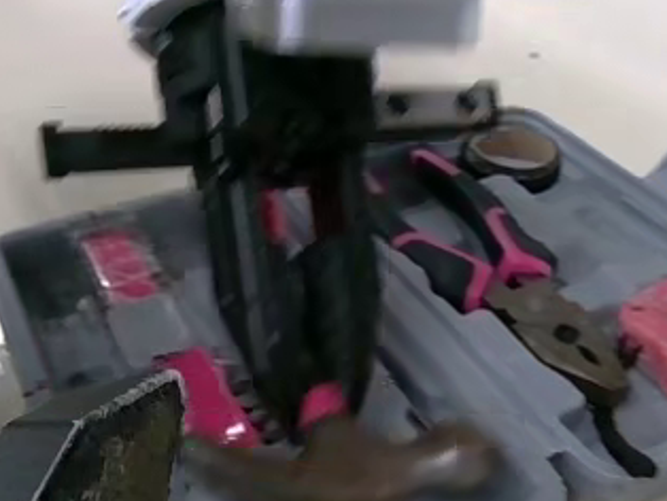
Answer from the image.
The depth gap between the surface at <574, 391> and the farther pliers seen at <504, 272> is 5 cm.
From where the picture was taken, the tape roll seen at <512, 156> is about 36 cm away.
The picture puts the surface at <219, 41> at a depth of 20 cm.
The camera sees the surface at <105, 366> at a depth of 27 cm.
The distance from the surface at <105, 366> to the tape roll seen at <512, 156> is 19 cm.
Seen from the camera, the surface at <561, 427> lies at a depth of 23 cm.
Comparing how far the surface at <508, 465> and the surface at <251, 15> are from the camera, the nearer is the surface at <251, 15>.
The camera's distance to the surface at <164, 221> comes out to 33 cm.
